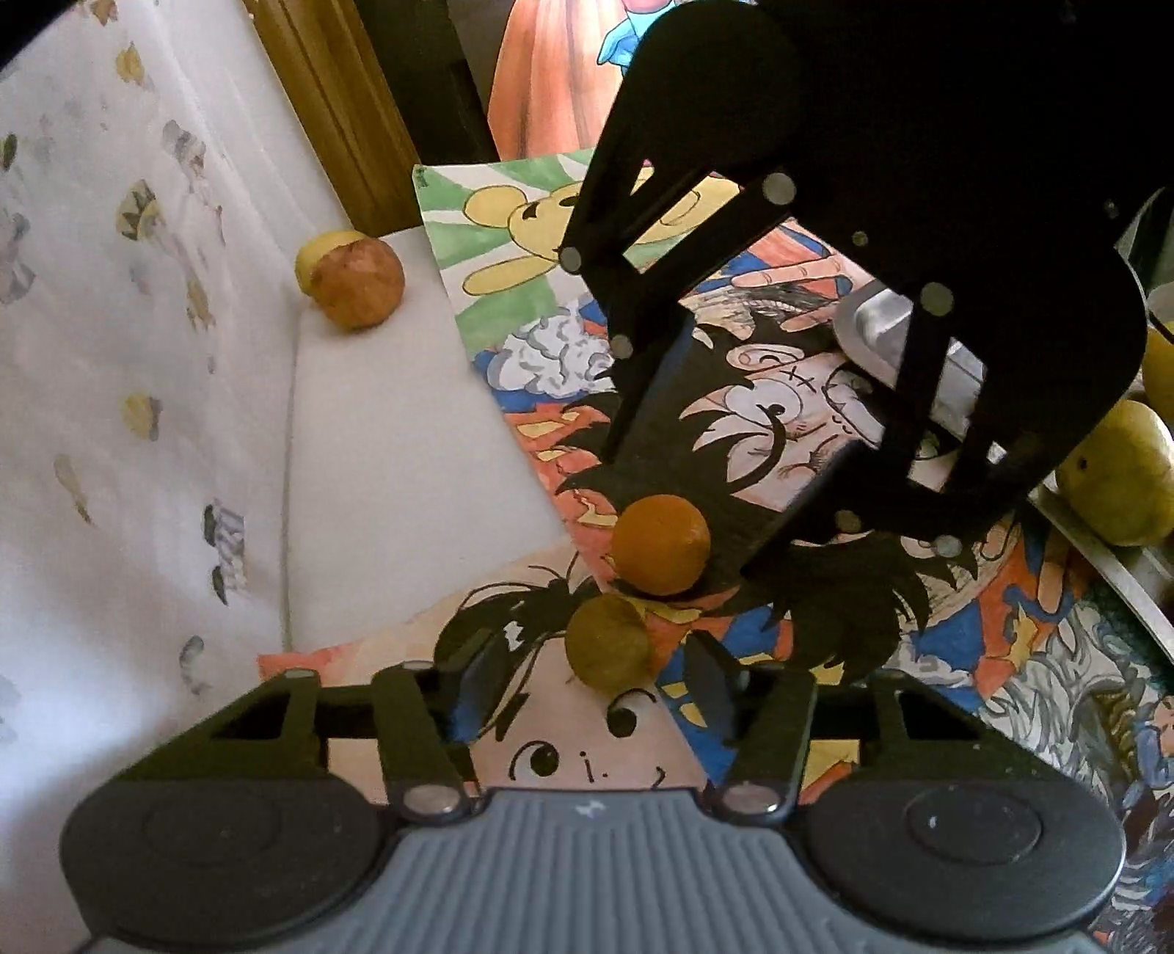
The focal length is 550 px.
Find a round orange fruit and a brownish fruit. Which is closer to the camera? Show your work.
Round orange fruit: pixel (662, 534), depth ≈ 17.2 cm
Brownish fruit: pixel (356, 282), depth ≈ 30.5 cm
Compare the depths: 17.2 < 30.5
Answer: round orange fruit
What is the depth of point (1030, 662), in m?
0.133
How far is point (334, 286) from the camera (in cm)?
30.4
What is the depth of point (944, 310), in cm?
8.5
